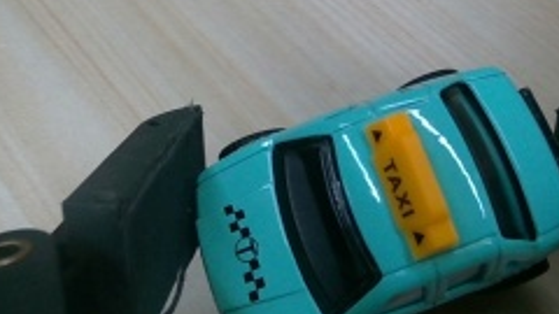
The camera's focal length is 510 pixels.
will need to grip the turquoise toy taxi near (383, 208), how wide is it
~1.2 in
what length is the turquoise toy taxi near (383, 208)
~2.1 in
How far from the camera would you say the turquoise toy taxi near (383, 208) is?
~2.6 in
